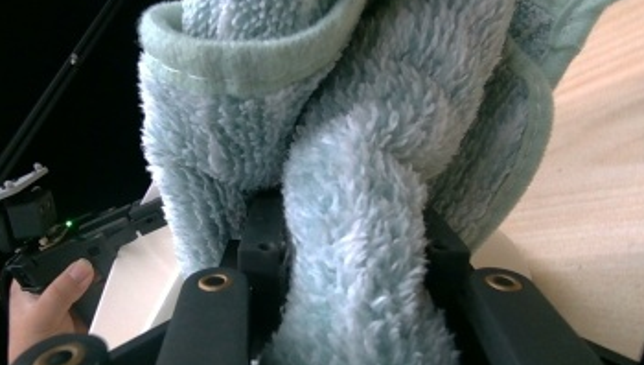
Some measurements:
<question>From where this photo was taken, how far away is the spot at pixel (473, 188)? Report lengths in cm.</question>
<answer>10.7 cm.</answer>
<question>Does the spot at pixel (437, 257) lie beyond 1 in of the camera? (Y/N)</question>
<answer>Y.</answer>
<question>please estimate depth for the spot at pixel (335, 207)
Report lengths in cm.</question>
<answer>7.0 cm.</answer>
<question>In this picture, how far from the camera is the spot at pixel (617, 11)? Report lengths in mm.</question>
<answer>217 mm.</answer>
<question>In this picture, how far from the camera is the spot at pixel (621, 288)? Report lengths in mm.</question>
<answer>155 mm.</answer>
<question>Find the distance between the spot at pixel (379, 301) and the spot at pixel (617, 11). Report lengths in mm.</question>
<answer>236 mm.</answer>
